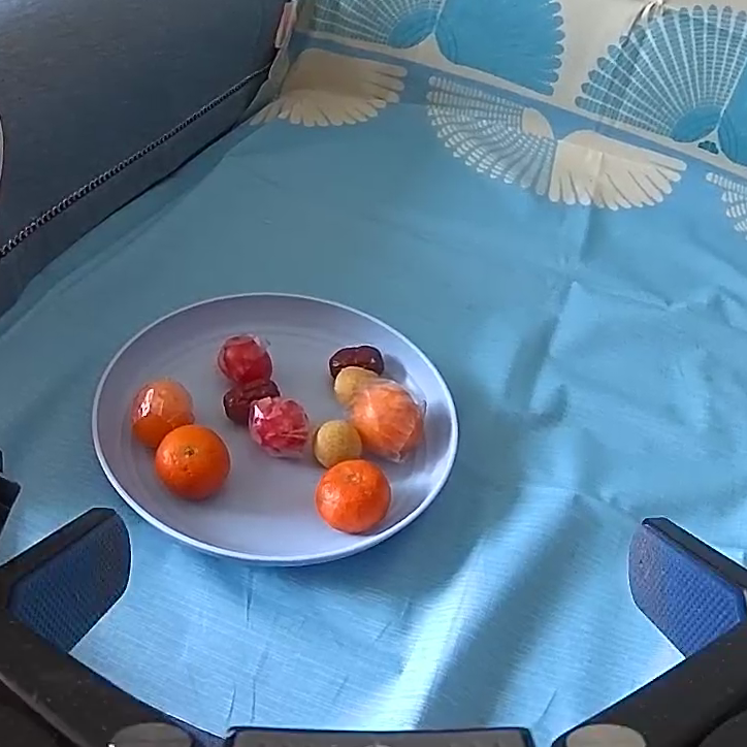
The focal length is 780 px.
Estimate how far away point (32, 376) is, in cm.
42.0
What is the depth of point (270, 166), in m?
0.644
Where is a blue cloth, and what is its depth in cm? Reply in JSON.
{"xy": [630, 366], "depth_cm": 51.2}
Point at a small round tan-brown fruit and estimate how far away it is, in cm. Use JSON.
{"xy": [337, 441], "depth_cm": 40.5}
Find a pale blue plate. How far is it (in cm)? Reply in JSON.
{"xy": [263, 520], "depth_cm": 37.8}
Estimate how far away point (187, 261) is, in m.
0.529
